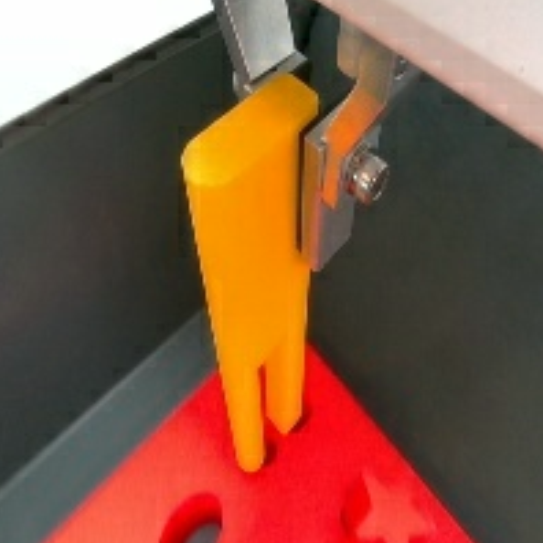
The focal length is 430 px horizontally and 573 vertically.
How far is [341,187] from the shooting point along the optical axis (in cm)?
12.3

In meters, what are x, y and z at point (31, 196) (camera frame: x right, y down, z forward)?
(-0.130, -0.031, 0.235)

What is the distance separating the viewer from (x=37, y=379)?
0.271m

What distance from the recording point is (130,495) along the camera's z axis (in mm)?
228

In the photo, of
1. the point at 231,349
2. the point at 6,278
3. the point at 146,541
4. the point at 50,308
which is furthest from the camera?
the point at 50,308

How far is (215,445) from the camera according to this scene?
9.53 inches

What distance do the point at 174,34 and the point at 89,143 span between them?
0.069m

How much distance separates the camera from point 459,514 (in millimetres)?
249

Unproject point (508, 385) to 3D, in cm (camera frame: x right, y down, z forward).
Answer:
(13.5, 4.8, 23.6)

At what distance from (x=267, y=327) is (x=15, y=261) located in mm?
161

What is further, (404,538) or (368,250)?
(368,250)

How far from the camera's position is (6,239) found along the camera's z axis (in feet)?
0.768

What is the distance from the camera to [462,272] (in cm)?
25.1

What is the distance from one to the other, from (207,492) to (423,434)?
136 millimetres

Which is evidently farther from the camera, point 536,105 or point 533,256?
point 533,256

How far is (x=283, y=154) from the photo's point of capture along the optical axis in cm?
12.4

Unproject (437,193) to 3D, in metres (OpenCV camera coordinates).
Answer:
(0.101, -0.036, 0.260)

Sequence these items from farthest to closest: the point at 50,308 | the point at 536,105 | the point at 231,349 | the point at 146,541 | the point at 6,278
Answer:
1. the point at 50,308
2. the point at 6,278
3. the point at 146,541
4. the point at 231,349
5. the point at 536,105

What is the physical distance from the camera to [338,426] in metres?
0.249

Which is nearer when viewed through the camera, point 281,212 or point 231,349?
point 281,212

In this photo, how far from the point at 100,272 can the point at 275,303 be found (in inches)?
6.32

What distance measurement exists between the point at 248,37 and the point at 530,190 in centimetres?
18.4
